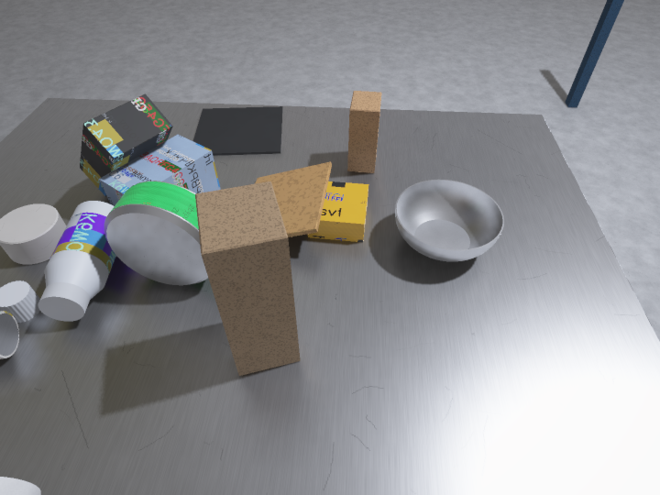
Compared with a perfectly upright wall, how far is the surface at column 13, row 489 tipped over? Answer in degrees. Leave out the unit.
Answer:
27
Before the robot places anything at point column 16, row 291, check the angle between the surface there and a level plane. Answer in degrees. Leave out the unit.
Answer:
0
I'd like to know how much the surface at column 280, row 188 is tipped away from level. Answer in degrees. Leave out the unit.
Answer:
19
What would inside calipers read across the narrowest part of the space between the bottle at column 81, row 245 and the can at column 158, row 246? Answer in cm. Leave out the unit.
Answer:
1.0
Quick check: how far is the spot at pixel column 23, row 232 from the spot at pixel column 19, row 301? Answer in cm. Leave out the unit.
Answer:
7.1
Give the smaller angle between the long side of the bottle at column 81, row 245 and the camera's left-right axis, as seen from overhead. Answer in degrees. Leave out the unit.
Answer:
86
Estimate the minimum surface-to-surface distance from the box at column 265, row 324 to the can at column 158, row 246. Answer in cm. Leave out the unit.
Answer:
2.9
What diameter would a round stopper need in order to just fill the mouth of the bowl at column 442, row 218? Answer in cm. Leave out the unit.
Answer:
8.8
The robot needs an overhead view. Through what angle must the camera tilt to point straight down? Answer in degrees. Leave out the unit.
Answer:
44
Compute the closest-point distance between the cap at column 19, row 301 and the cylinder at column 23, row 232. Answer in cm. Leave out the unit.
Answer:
3.7
